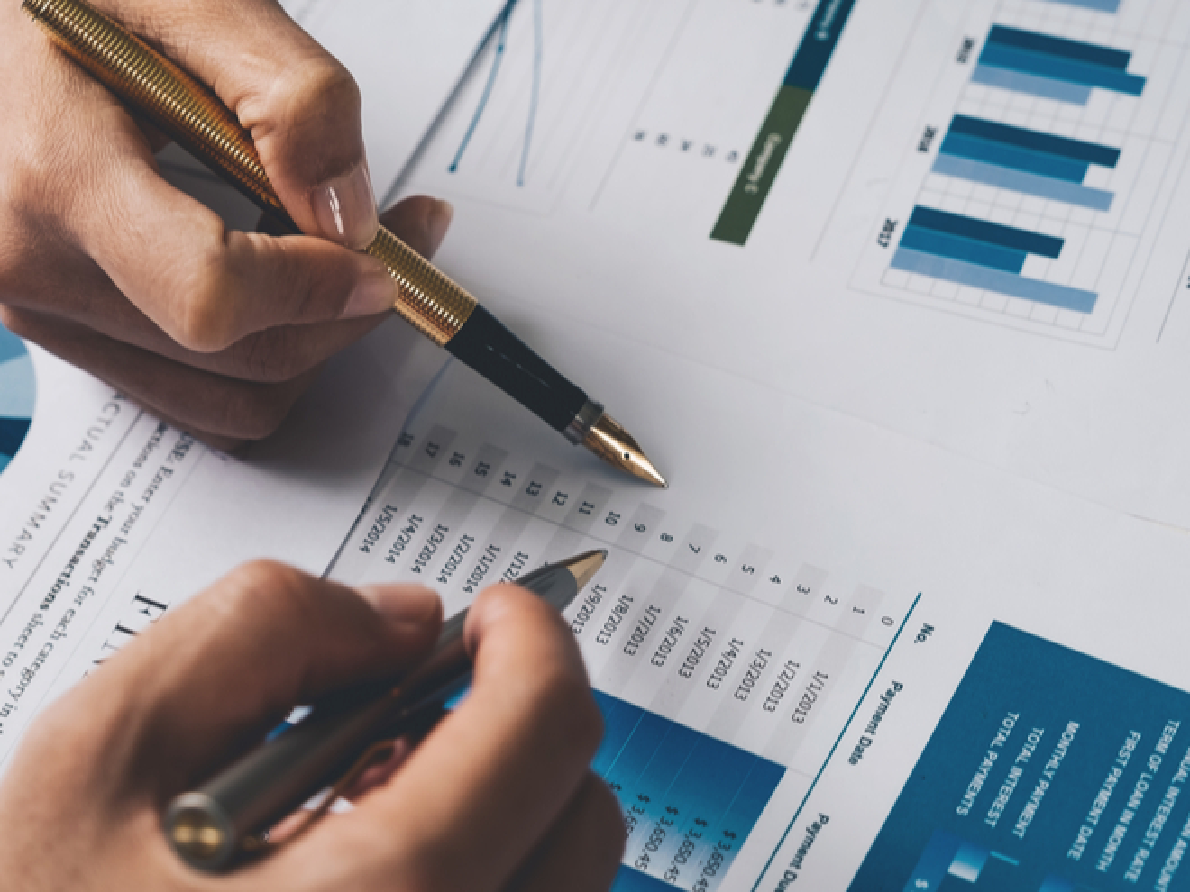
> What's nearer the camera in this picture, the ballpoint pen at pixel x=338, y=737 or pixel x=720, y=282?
The nearer one is the ballpoint pen at pixel x=338, y=737.
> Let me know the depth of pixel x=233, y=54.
Roughly 49.8 cm from the viewpoint.
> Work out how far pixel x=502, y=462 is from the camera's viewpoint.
55.3 cm from the camera.
